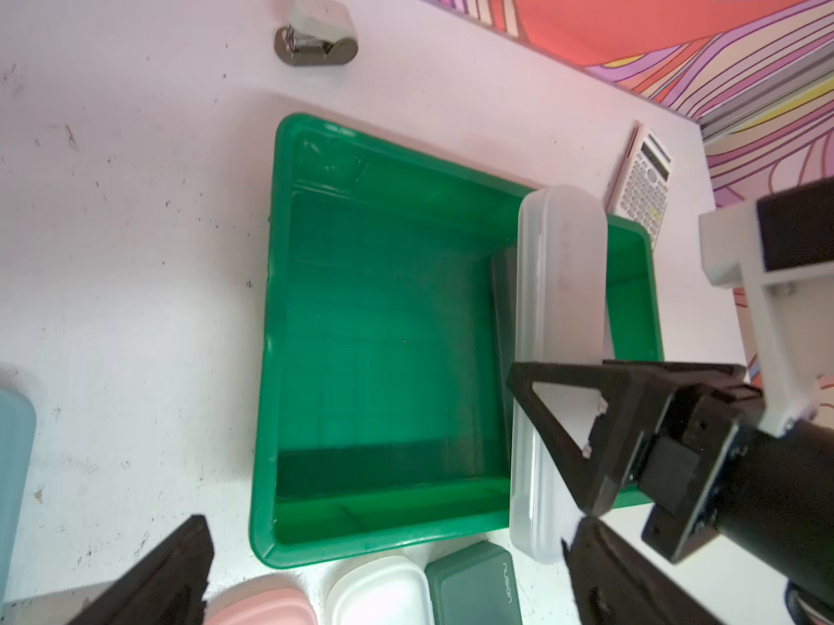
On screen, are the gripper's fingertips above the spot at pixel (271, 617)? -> yes
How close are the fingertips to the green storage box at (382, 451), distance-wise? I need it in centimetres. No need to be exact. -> 20
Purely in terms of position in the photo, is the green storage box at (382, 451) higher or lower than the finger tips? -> higher
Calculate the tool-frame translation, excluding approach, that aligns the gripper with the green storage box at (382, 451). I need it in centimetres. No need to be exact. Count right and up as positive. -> [-1, -12]
